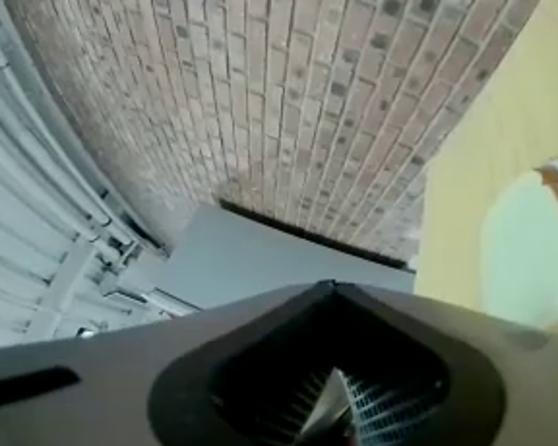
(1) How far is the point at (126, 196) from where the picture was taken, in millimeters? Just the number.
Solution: 2710
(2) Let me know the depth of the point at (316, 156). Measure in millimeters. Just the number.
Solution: 1016
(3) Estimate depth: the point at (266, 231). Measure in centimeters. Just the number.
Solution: 163.2
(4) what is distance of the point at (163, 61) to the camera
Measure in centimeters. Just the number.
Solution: 87.5
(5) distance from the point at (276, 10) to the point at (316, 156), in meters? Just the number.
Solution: 0.538
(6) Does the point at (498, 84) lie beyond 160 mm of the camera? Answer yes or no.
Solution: yes
